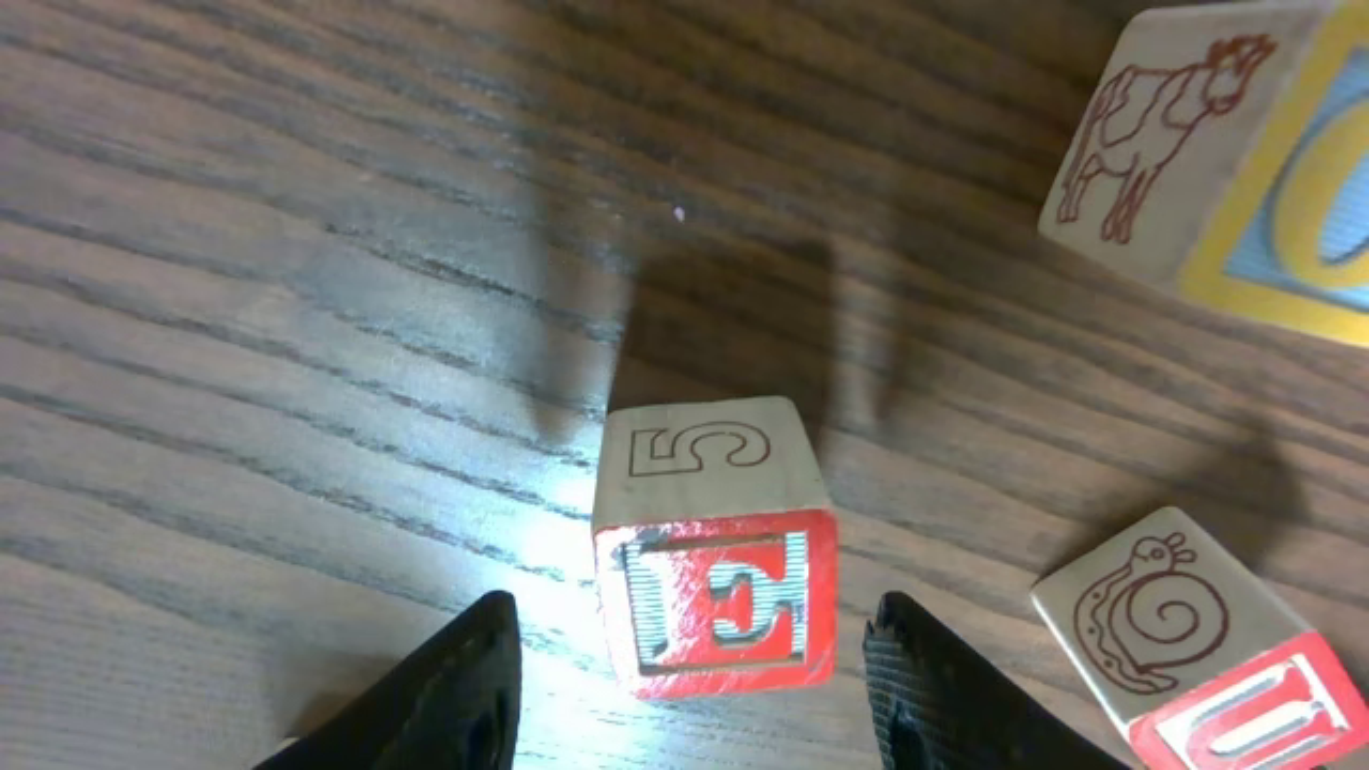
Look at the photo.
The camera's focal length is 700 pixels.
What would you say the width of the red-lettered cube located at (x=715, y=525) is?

29 millimetres.

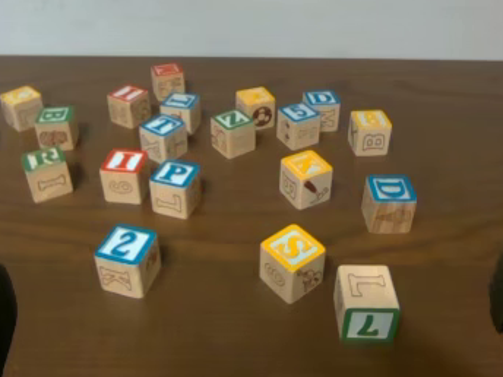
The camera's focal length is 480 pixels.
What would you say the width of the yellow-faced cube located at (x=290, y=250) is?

40 millimetres.

